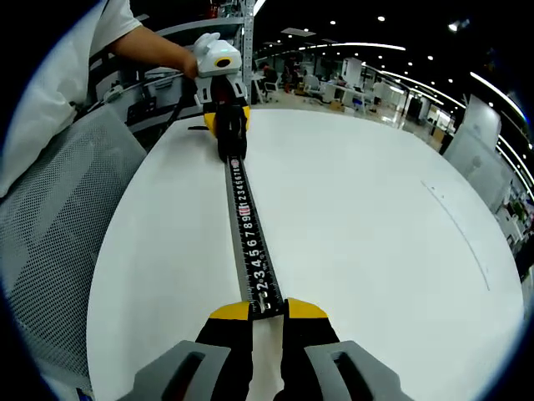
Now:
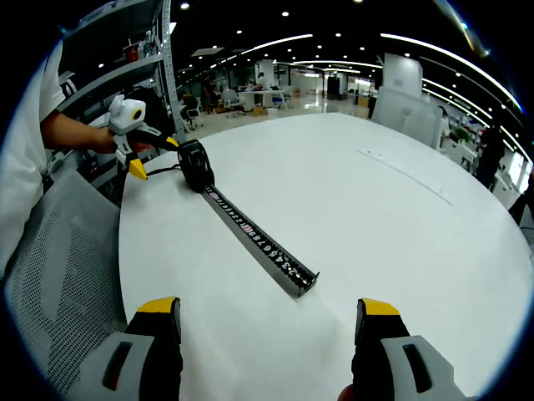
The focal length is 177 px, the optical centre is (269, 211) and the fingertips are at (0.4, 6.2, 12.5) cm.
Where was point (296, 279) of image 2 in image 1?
[260, 298]
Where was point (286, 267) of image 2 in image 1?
[258, 277]
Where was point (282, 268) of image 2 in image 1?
[252, 276]
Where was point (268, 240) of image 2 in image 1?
[258, 233]
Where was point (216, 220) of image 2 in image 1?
[222, 194]
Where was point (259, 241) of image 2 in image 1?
[248, 231]
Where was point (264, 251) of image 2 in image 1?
[246, 245]
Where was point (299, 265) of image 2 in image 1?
[274, 282]
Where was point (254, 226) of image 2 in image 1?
[253, 210]
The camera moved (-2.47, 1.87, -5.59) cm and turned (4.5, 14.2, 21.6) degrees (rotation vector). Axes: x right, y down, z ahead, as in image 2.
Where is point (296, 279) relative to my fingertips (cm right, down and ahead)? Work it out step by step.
In image 1: (260, 298)
Lens distortion: too large to triangulate
Depth by eye ≈ 15.8 cm
Right of the camera ≈ 2.6 cm
Down from the camera ≈ 6.4 cm
Offset = (right, down, depth) - fingertips = (2.6, 6.4, 15.8) - (0.4, 6.2, 12.5) = (2.2, 0.2, 3.3) cm
Is that point where the fingertips would close? no
